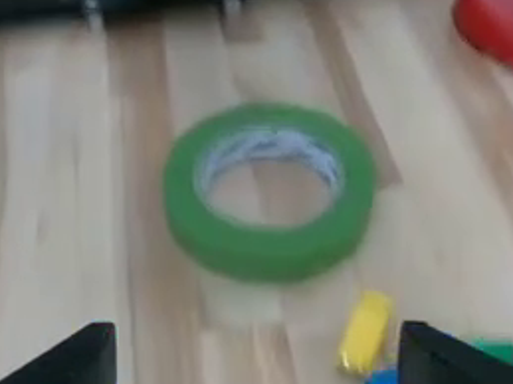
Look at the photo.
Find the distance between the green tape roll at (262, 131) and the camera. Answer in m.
0.389 m
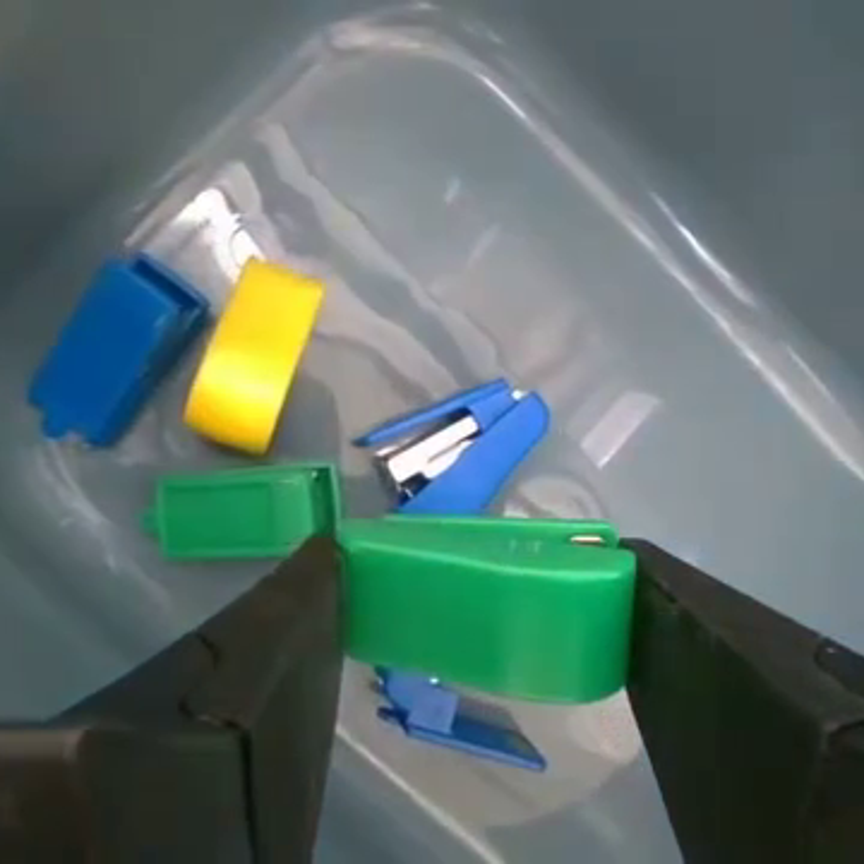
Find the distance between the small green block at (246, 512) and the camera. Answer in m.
0.156 m
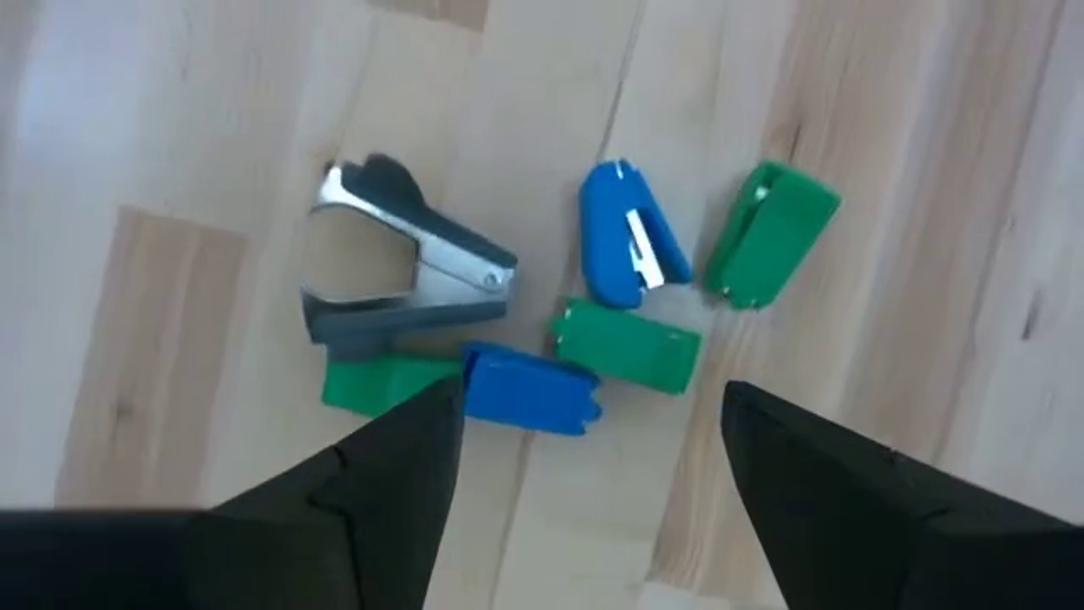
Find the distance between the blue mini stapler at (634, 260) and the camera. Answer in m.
0.150 m
